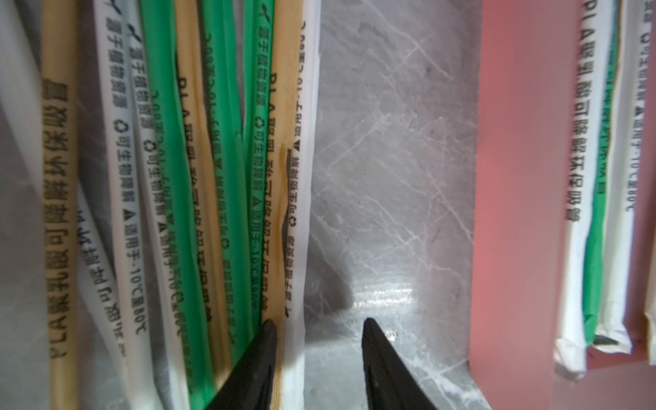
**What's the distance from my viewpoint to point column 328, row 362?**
11.1 cm.

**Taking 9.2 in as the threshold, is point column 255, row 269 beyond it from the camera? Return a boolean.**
False

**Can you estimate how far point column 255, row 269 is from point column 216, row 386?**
4.8 cm.

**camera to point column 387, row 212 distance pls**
10.6 cm.

